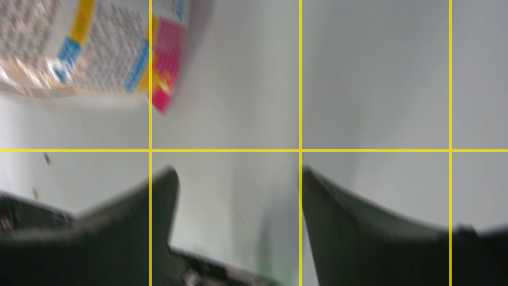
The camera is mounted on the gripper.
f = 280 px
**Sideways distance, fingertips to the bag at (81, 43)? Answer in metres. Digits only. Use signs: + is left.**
+0.109

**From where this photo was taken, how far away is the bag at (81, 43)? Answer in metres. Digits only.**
0.190

